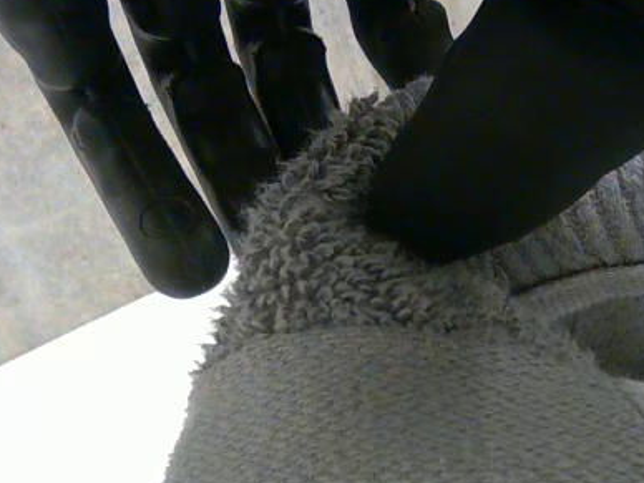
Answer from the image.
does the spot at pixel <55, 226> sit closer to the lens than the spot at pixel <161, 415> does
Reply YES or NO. NO
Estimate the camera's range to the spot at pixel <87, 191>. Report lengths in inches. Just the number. 27.7
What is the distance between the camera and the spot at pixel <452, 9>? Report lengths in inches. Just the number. 29.9
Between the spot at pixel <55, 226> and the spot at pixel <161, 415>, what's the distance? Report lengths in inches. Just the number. 13.0
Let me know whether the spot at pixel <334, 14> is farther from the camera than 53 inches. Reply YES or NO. NO
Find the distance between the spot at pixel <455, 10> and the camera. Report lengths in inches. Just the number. 29.9
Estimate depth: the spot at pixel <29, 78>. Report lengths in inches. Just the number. 26.4
